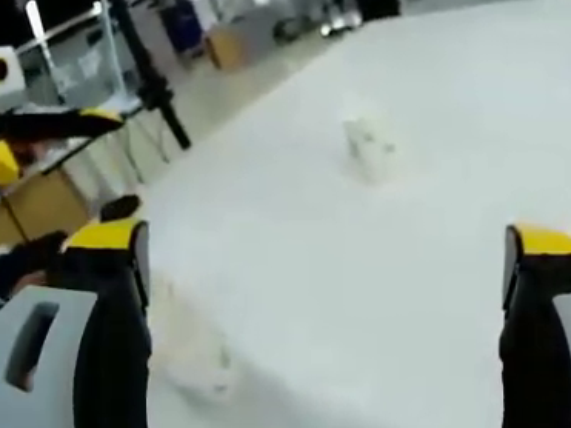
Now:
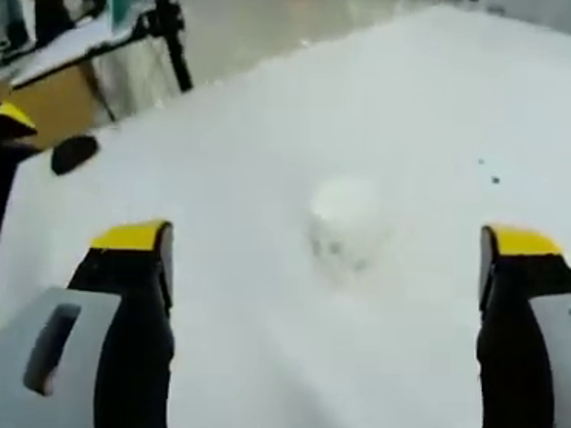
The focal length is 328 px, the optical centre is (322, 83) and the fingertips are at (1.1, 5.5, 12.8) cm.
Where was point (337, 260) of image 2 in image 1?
[373, 147]
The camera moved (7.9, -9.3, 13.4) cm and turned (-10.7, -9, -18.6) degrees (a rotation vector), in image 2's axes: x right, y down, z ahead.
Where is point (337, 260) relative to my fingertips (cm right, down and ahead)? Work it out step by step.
Same point in image 1: (373, 147)
Lens distortion: too large to triangulate
Depth by eye ≈ 20.8 cm
Right of the camera ≈ 1.1 cm
Down from the camera ≈ 12.6 cm
Offset = (right, down, depth) − fingertips = (1.1, 12.6, 20.8) − (1.1, 5.5, 12.8) = (0.0, 7.1, 8.0) cm
Would closing now pinch that exact spot? no
